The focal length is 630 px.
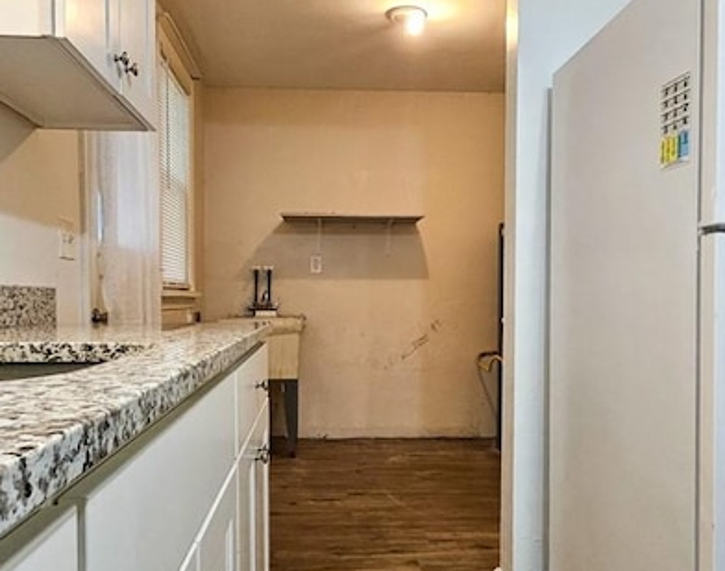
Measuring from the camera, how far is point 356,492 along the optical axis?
320 cm

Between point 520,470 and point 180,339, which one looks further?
point 520,470

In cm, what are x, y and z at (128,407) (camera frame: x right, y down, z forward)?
(-18, 10, 49)

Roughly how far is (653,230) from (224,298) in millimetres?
3481

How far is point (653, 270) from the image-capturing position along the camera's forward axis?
137 cm

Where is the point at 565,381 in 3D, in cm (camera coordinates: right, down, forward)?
(58, 28, 182)

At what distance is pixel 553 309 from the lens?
1917mm

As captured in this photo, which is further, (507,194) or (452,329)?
(452,329)

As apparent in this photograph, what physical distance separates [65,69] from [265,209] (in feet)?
10.4

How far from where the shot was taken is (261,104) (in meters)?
4.55

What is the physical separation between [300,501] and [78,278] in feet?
5.05

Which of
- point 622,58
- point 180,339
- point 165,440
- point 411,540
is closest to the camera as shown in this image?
point 165,440

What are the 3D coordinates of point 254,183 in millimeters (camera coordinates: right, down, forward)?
(-772, -713, 4532)

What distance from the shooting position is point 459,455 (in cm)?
401

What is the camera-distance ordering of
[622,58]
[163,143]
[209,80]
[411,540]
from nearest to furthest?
[622,58] < [411,540] < [163,143] < [209,80]

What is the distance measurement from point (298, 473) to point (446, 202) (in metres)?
2.22

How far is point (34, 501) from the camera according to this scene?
327mm

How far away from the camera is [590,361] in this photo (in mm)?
1660

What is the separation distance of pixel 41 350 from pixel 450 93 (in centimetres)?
399

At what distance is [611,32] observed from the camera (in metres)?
1.62

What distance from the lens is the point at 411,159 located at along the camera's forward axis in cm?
462

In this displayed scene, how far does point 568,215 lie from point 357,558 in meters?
1.46

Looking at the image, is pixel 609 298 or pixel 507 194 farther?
pixel 507 194
